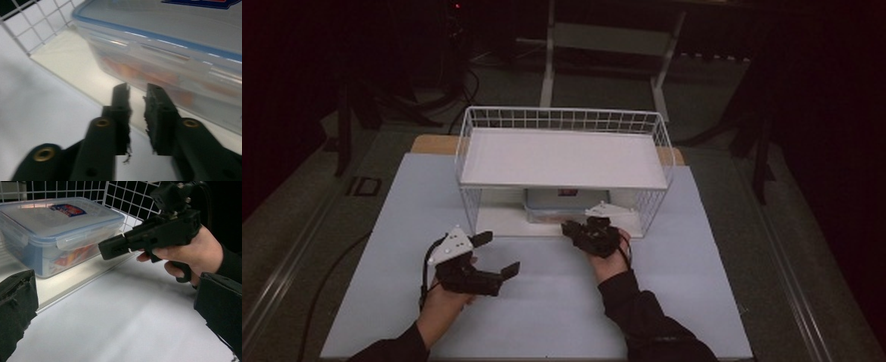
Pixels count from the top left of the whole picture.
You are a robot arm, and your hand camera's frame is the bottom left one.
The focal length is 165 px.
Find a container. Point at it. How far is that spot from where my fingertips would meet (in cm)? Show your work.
Where the fingertips would meet: at (114, 282), depth ≈ 11.4 cm
Container: at (57, 229), depth ≈ 21.9 cm
Forward = object depth - fingertip depth = 21.9 - 11.4 = 10.5 cm
Right of the fingertips ≈ -6.7 cm
Down from the fingertips ≈ -6.4 cm
Distance = √(forward² + right² + down²) = √(10.5² + (-6.7)² + (-6.4)²) = 14.0 cm
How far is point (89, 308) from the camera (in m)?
0.225
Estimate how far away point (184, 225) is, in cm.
20.2
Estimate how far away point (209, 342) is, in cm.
22.0
